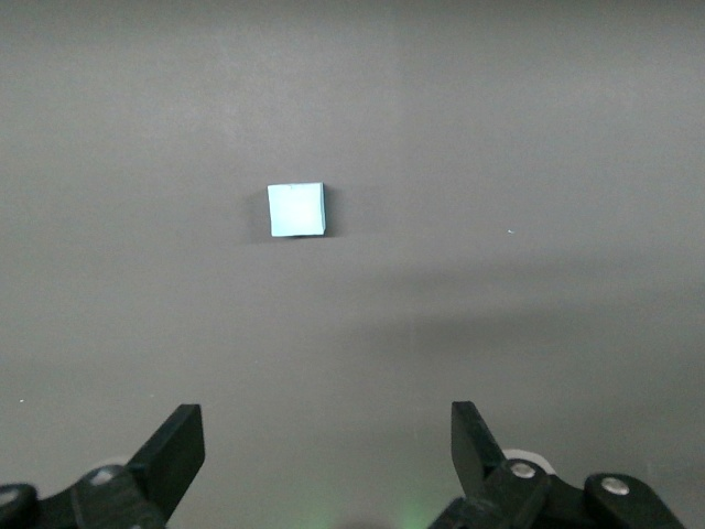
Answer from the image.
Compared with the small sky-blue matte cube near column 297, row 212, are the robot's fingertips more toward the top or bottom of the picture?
The robot's fingertips are closer to the bottom edge than the small sky-blue matte cube near column 297, row 212.
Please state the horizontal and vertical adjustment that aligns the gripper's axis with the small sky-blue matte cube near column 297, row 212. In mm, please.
59 mm to the left and 99 mm up to line up with the small sky-blue matte cube near column 297, row 212.
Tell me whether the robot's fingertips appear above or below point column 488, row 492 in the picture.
The robot's fingertips appear above point column 488, row 492 in the picture.
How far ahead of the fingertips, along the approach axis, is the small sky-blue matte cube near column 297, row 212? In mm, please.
349 mm or so.
